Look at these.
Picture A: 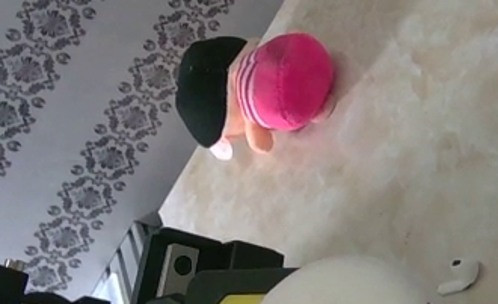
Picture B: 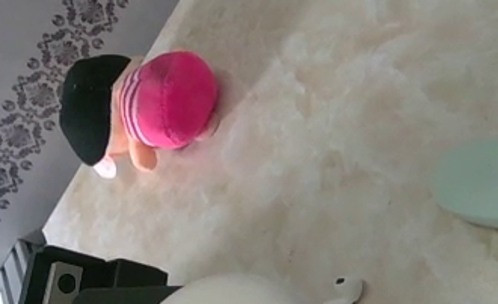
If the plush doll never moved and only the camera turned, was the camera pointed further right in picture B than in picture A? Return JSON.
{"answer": "yes"}
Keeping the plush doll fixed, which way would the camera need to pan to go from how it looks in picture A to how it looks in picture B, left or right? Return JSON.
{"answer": "right"}
